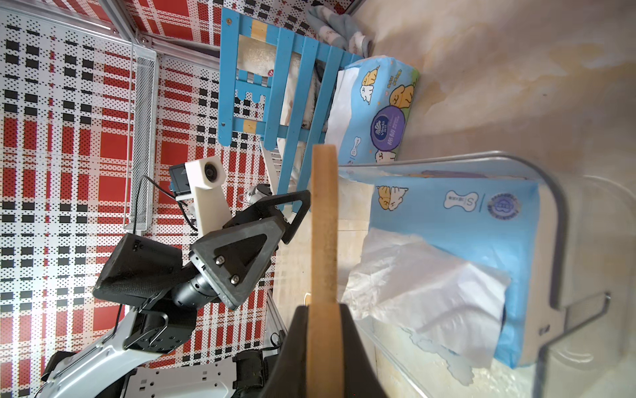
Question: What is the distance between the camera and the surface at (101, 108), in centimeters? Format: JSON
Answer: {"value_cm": 60.3}

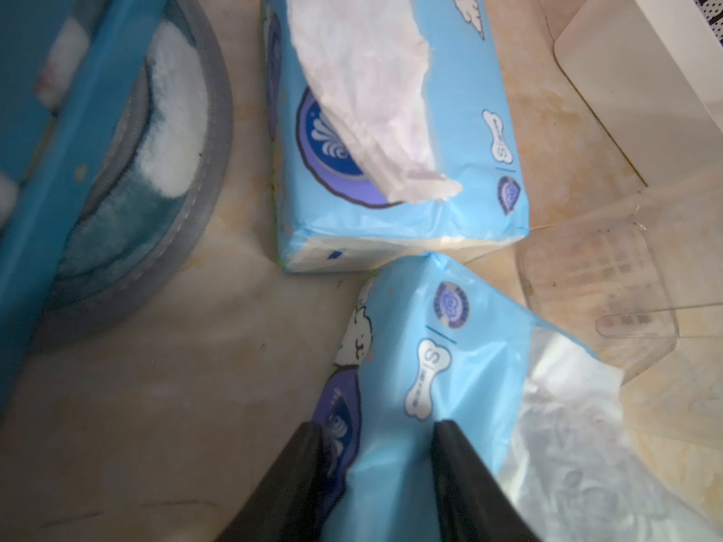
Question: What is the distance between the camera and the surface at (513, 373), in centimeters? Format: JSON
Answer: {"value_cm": 9.4}

